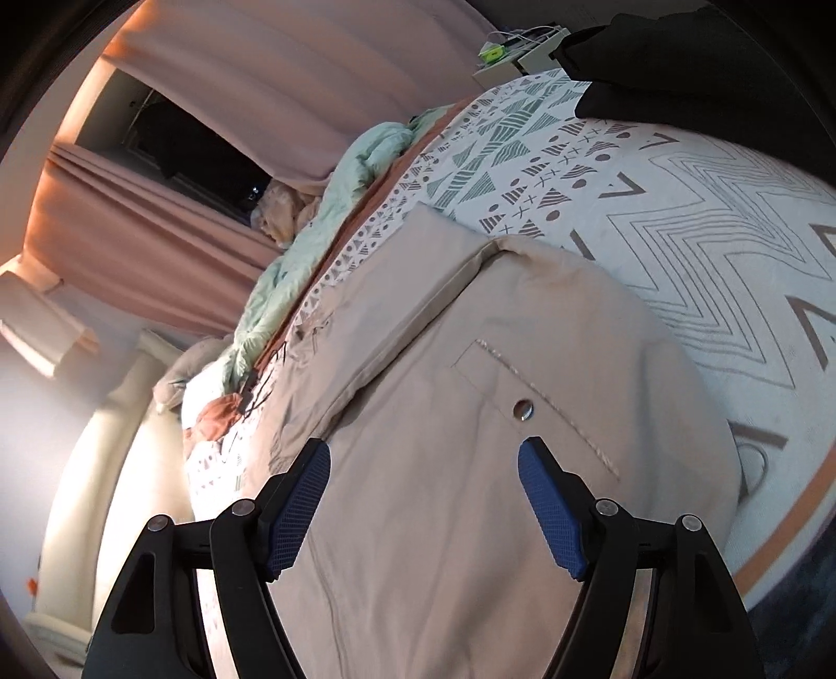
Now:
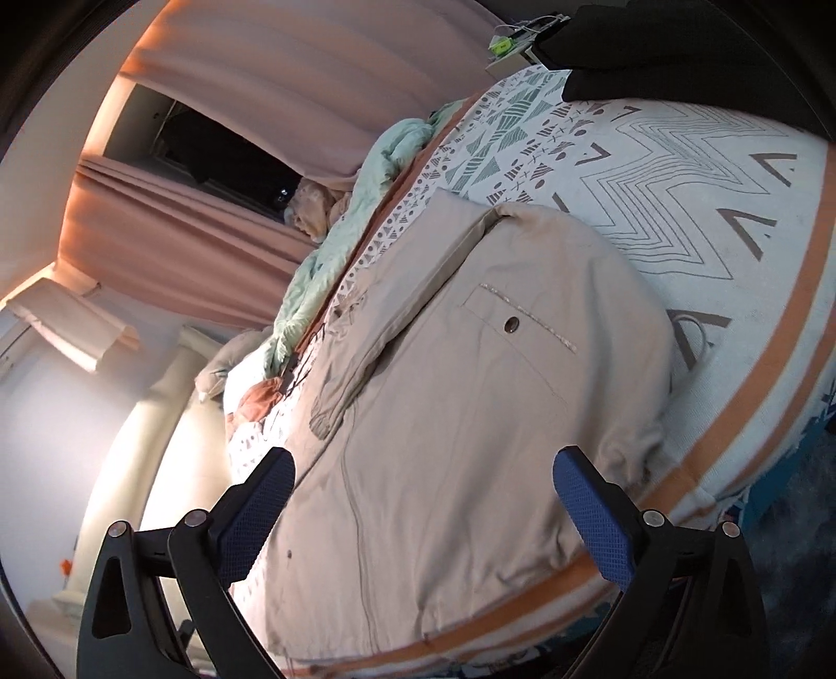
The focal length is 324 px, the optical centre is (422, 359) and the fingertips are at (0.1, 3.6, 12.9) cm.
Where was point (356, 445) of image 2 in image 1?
[323, 510]
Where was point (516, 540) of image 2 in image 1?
[529, 670]
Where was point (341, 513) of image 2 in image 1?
[310, 585]
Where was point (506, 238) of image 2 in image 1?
[509, 281]
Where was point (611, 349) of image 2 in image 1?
[658, 475]
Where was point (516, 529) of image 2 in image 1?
[528, 659]
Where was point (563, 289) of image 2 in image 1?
[597, 377]
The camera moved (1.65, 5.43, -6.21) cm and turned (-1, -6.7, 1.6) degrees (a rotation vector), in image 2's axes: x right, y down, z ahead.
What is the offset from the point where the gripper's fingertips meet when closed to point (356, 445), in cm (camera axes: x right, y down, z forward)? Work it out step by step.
Same point in image 1: (323, 510)
Lens distortion: too large to triangulate
Depth ≈ 36.9 cm
Right of the camera ≈ -7.8 cm
Down from the camera ≈ 10.2 cm
Offset = (right, down, depth) − fingertips = (-7.8, 10.2, 36.9) − (0.1, 3.6, 12.9) = (-7.9, 6.6, 24.0) cm
If I closed now, would that point be between the fingertips? no
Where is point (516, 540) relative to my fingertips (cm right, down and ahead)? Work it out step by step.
Same point in image 1: (529, 670)
Lens distortion: too large to triangulate
Depth ≈ 15.3 cm
Right of the camera ≈ 5.2 cm
Down from the camera ≈ 10.0 cm
Offset = (right, down, depth) − fingertips = (5.2, 10.0, 15.3) − (0.1, 3.6, 12.9) = (5.1, 6.4, 2.4) cm
If I closed now, would that point be between the fingertips? no
